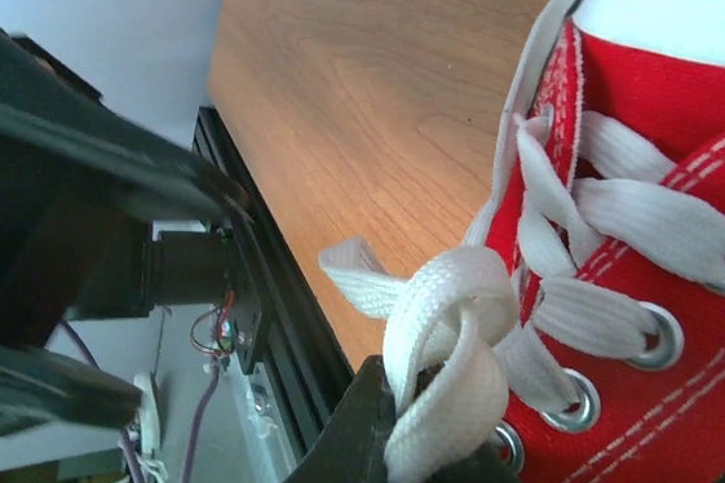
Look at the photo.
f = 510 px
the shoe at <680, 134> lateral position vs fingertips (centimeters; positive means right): 4.4
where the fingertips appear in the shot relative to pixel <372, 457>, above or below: above
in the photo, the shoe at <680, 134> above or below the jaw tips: above
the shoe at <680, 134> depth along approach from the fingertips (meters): 0.006
